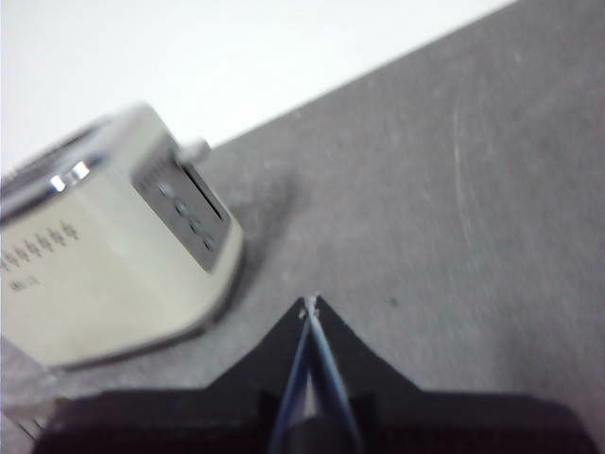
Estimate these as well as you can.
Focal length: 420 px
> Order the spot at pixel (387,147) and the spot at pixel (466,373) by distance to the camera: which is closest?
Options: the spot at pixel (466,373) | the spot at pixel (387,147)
the spot at pixel (466,373)
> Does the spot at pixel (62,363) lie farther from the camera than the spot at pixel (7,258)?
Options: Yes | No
Yes
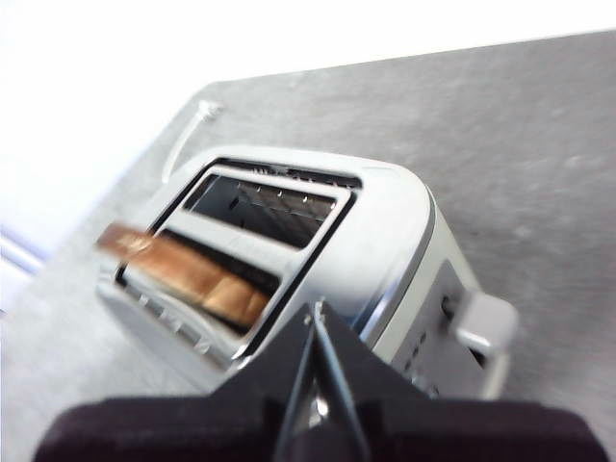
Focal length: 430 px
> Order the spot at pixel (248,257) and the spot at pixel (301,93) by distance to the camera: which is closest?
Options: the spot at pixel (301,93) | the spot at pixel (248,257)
the spot at pixel (248,257)
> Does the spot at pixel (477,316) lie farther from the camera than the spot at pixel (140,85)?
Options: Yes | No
No
